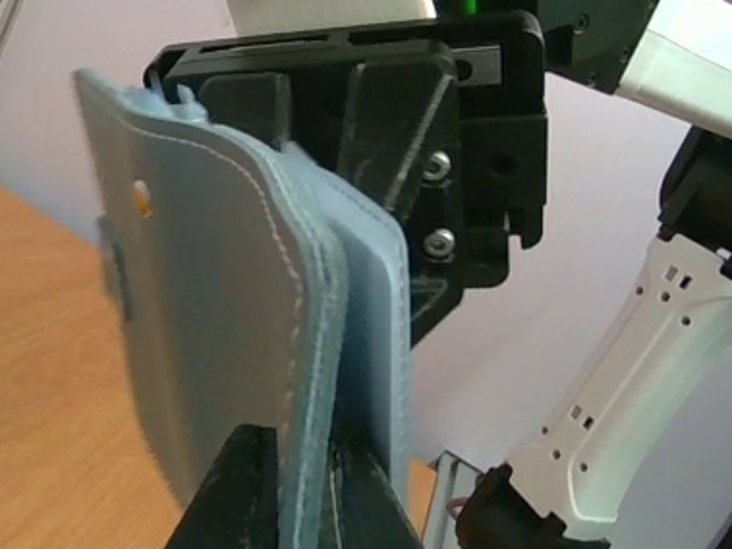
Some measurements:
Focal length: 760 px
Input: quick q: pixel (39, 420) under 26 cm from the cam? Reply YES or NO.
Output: NO.
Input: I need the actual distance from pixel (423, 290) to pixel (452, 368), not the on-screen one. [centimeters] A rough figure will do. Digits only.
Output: 69
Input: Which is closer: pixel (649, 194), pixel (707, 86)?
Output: pixel (707, 86)
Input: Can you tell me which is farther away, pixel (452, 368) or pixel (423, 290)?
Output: pixel (452, 368)
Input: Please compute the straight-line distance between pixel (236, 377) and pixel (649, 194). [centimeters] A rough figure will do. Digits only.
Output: 74
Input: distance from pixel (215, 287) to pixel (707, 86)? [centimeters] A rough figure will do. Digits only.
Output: 31
